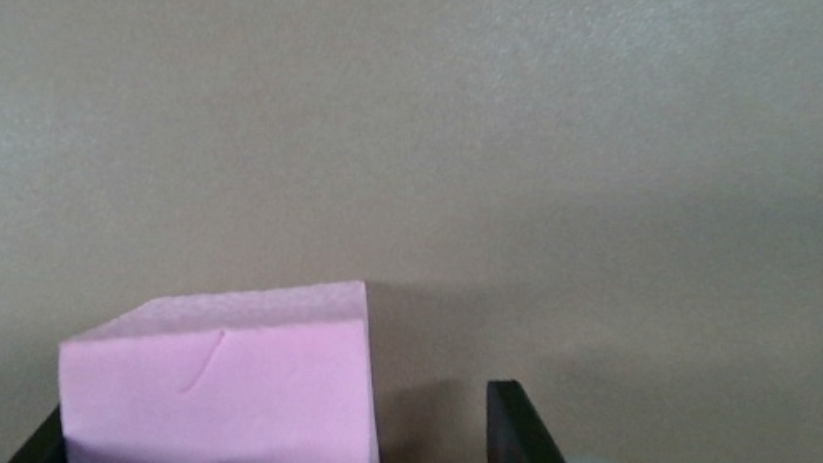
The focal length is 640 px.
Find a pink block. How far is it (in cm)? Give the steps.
Location: (218, 420)
Edge pixels: (67, 439), (371, 417)
Span in pixels = √((371 − 67)² + (439 − 417)²) = 305 px
Physical span ≈ 5.8 cm
Depth = focal length × physical span ÷ span in pixels = 640 × 5.8 ÷ 305 = 12.2 cm
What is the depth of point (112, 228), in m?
0.186
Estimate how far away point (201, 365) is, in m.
0.118
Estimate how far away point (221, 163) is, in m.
0.186
